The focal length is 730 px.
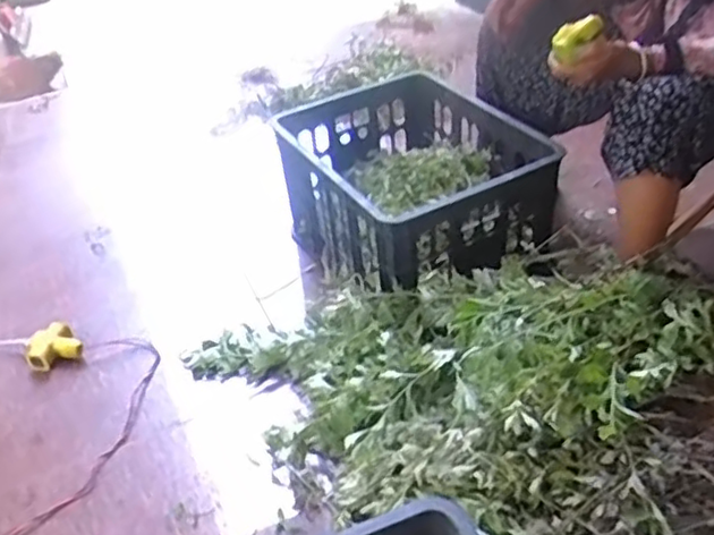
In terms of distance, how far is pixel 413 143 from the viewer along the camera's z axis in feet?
5.633

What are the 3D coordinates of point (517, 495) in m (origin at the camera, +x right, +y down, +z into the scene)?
(0.201, 0.286, 0.915)

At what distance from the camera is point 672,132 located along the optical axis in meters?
1.062

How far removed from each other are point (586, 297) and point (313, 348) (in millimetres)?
455

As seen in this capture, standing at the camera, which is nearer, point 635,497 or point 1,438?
point 635,497

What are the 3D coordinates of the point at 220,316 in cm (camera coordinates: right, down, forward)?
(-26.9, 9.7, 144.2)

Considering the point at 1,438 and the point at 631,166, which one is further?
the point at 1,438

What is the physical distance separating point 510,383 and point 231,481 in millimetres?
473

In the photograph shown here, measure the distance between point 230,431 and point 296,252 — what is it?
617mm

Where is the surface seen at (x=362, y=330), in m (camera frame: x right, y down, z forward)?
(0.008, 0.104, 1.211)

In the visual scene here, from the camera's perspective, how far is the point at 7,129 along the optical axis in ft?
8.003

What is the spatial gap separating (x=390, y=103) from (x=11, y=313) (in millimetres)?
946

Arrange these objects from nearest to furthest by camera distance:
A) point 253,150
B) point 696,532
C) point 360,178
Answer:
point 696,532
point 360,178
point 253,150

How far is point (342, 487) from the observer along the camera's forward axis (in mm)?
1062

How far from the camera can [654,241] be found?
4.087 ft

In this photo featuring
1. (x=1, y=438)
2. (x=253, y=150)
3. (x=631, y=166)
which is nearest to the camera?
(x=631, y=166)

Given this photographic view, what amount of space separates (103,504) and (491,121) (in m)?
1.039

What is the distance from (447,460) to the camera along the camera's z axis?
965mm

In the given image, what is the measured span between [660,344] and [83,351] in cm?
99.3

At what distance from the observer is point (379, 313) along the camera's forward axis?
1.221m

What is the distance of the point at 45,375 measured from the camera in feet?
4.334

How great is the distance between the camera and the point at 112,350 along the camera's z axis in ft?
4.489
